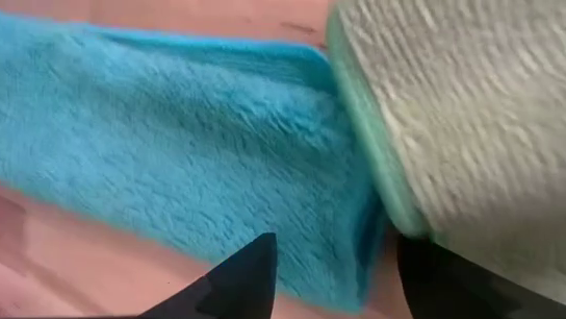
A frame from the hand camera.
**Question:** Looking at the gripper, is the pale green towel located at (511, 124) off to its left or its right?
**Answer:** right

